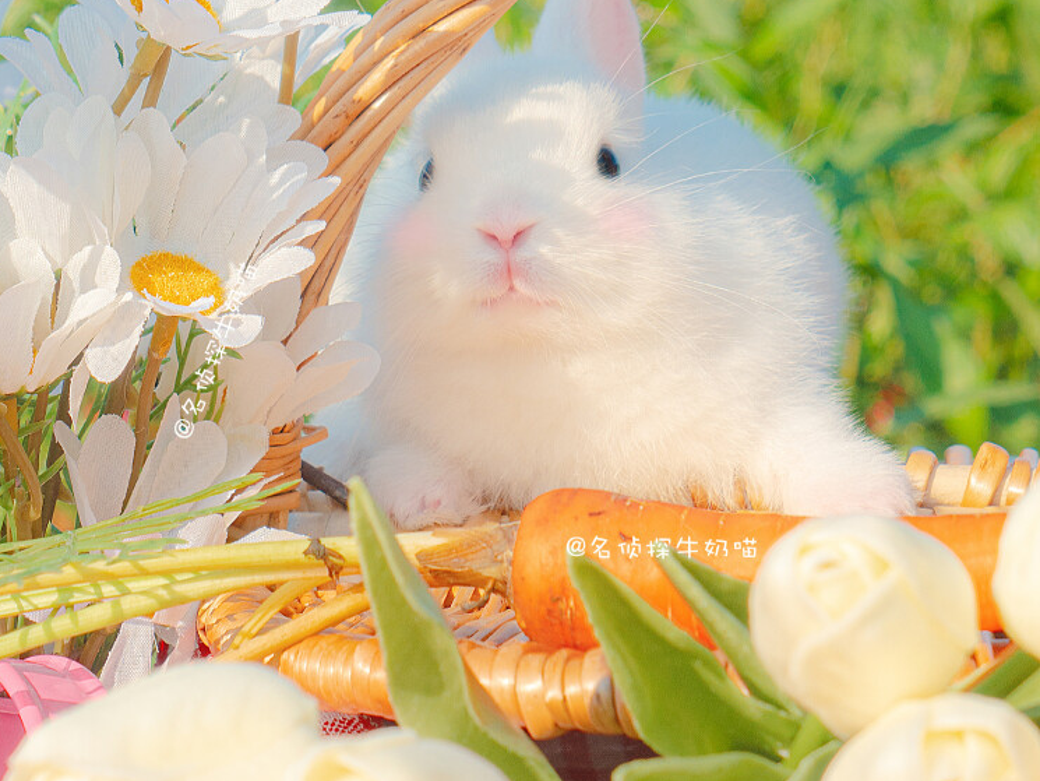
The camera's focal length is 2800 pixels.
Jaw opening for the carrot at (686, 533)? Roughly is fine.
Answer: 24 millimeters
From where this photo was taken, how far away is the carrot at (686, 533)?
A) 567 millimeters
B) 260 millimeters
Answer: A)
